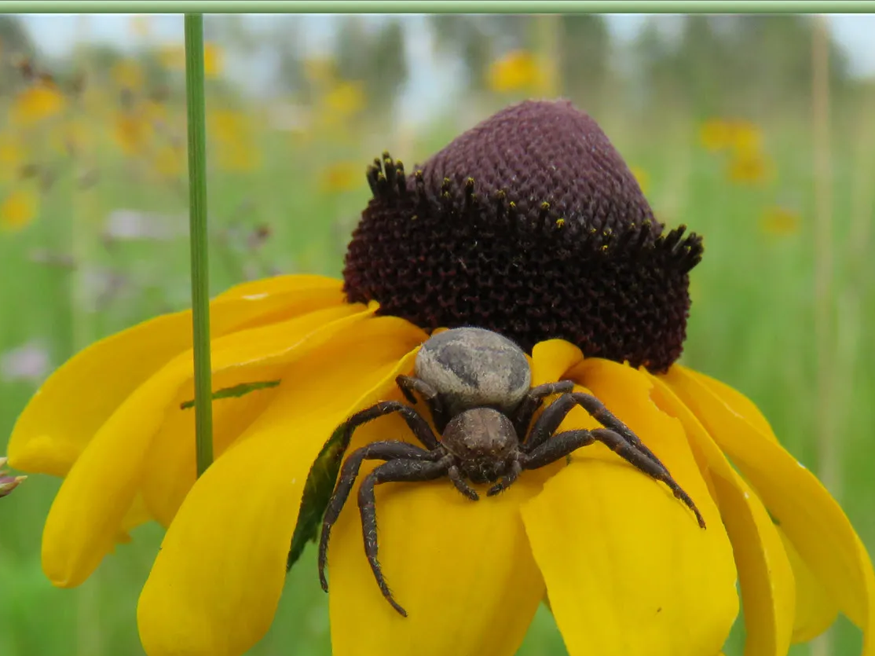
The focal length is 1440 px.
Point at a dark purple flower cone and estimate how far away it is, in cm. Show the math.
Pixel: (527, 240)
Edge pixels: (367, 208), (687, 275)
Span in the image = sqrt((687 - 367)**2 + (275 - 208)**2) = 327 px
True span ~ 1.6 cm
Depth = focal length * true span / span in the image = 1440 * 1.6 / 327 = 7.0 cm
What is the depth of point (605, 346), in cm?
6.9
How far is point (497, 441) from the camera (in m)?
0.060
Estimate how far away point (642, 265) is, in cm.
7.0
